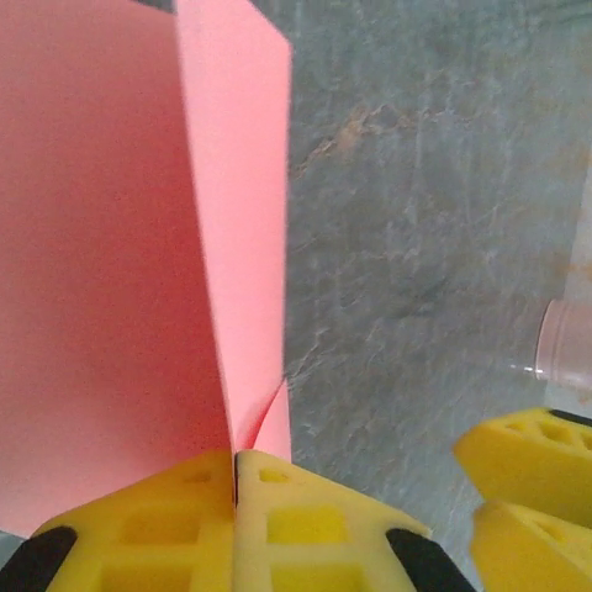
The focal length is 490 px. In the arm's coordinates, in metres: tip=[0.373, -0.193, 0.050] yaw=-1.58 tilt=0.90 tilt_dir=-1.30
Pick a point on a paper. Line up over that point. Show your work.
Paper: at (100, 373)
Where the gripper would land: (139, 427)
Gap right in the picture ≈ -0.007 m
Gap up in the picture ≈ 0.016 m
Picture right, in the arm's axes = (cos(yaw), sin(yaw)) = (cos(-1.58), sin(-1.58)) = (-0.009, -1.000)
Picture up, in the arm's axes = (-sin(yaw), cos(yaw)) = (1.000, -0.009)
Move = gap right * picture right + gap up * picture up = -0.007 * (-0.009, -1.000) + 0.016 * (1.000, -0.009) = (0.016, 0.007) m
New position = tip + move = (0.373, -0.193) + (0.016, 0.007) = (0.389, -0.186) m
Distance to move = sqrt(0.016^2 + 0.007^2) = 0.017 m
Lined up already (within 0.02 m)? 0.017 < 0.02, so yes
